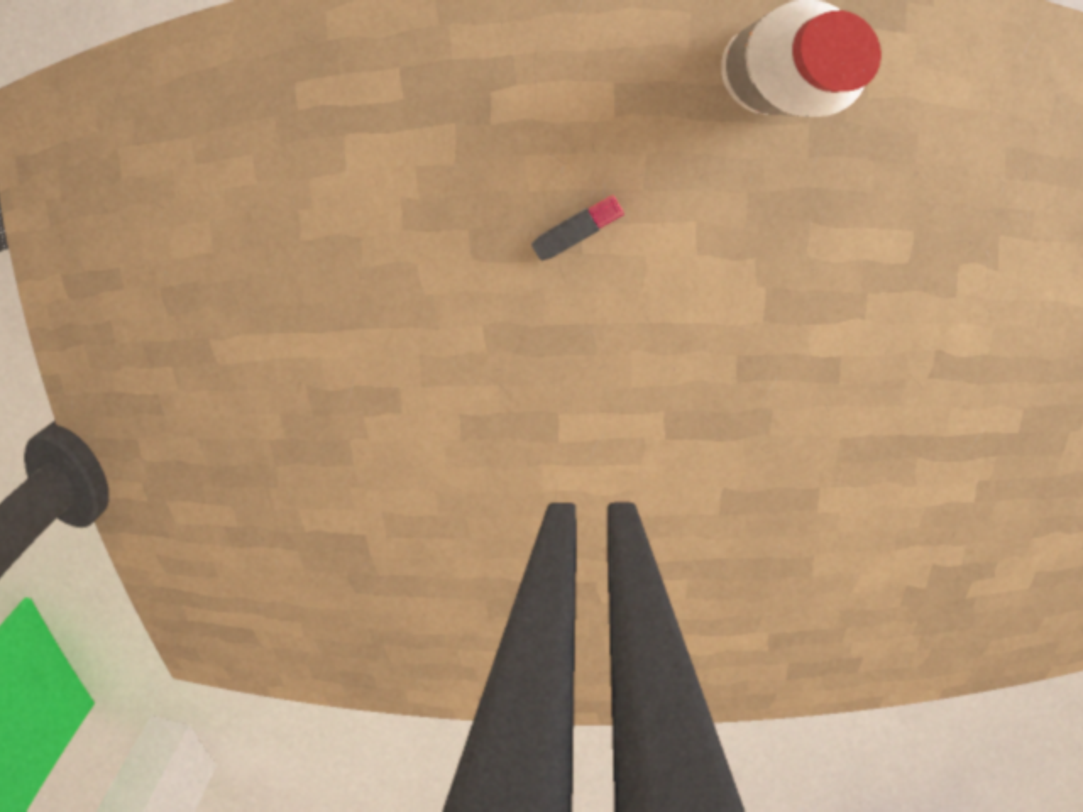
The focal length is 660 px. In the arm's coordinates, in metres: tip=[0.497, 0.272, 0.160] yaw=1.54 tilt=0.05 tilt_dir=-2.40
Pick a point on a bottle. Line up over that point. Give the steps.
Bottle: pixel (801, 60)
Going straight down, the gripper lands at: (609, 237)
Error right in the image ≈ 0.067 m
Error up in the image ≈ 0.089 m
Image right, in the arm's axes = (cos(yaw), sin(yaw)) = (cos(1.54), sin(1.54)) = (0.031, 1.000)
Image up, in the arm's axes = (-sin(yaw), cos(yaw)) = (-1.000, 0.031)
Move = error right × image right + error up × image up = 0.067 × (0.031, 1.000) + 0.089 × (-1.000, 0.031) = (-0.087, 0.070) m
Goal = tip + move = (0.497, 0.272) + (-0.087, 0.070) = (0.410, 0.342) m
Distance to move = √((-0.087)² + 0.070²) = 0.112 m
Lined up to begin with (within 0.02 m)? 0.112 ≥ 0.02, so no
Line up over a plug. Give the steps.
Plug: pixel (576, 229)
Going straight down, the gripper lands at: (609, 237)
Error right in the image ≈ -0.017 m
Error up in the image ≈ 0.007 m
Image right, in the arm's axes = (cos(yaw), sin(yaw)) = (cos(1.54), sin(1.54)) = (0.031, 1.000)
Image up, in the arm's axes = (-sin(yaw), cos(yaw)) = (-1.000, 0.031)
Move = error right × image right + error up × image up = -0.017 × (0.031, 1.000) + 0.007 × (-1.000, 0.031) = (-0.008, -0.017) m
Goal = tip + move = (0.497, 0.272) + (-0.008, -0.017) = (0.489, 0.255) m
Distance to move = √((-0.008)² + (-0.017)²) = 0.019 m
Lined up to begin with (within 0.02 m)? 0.019 < 0.02, so yes
